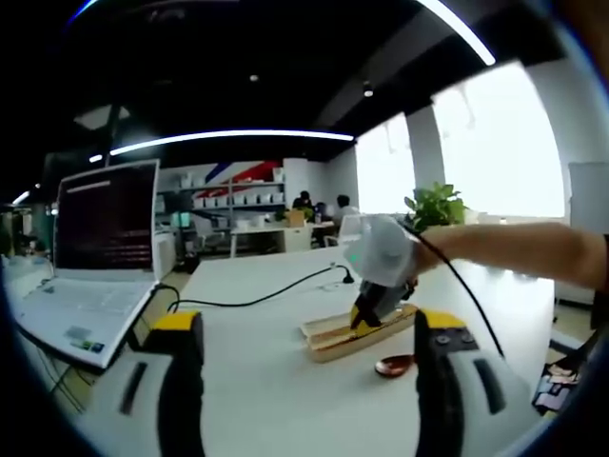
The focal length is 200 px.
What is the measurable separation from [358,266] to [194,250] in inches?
177.95

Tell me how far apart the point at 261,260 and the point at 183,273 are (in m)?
2.956

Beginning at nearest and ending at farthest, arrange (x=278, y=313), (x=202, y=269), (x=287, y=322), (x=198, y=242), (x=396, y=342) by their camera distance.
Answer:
1. (x=396, y=342)
2. (x=287, y=322)
3. (x=278, y=313)
4. (x=202, y=269)
5. (x=198, y=242)

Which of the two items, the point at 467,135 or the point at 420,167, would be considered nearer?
the point at 467,135

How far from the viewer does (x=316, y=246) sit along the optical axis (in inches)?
146.92

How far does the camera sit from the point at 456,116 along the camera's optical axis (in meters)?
1.871

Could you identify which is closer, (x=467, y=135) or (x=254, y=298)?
(x=254, y=298)

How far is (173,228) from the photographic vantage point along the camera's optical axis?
331.4 centimetres

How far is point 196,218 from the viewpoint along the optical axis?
14.754 feet

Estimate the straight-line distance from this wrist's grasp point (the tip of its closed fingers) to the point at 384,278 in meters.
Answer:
0.118

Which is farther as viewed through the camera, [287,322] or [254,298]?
[254,298]

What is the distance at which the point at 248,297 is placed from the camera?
516mm

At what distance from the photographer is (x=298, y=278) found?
67.6 centimetres

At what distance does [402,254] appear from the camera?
0.192 m

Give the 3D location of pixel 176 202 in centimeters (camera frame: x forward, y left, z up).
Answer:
(314.6, 253.3, 45.1)

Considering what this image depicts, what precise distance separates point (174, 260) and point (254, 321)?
3.909 m

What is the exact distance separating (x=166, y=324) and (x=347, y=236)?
2.725 m

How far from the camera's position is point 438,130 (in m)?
2.219

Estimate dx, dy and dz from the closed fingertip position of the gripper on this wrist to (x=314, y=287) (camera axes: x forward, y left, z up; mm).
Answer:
(463, -16, -135)

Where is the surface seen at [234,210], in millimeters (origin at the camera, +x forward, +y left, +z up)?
(4788, 1911, 386)

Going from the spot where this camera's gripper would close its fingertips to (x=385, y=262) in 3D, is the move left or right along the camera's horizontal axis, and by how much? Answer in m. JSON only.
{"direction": "right", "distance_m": 0.084}

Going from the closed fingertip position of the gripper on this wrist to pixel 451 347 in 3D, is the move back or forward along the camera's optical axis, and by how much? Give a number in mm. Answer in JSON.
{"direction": "back", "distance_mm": 73}

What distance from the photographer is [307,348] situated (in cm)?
29.1

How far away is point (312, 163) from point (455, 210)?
16.793 feet

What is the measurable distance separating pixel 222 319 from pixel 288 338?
0.559 feet

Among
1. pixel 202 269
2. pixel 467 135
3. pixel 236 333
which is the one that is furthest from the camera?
pixel 467 135

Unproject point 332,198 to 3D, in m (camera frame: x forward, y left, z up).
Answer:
(5.674, -0.651, 0.794)
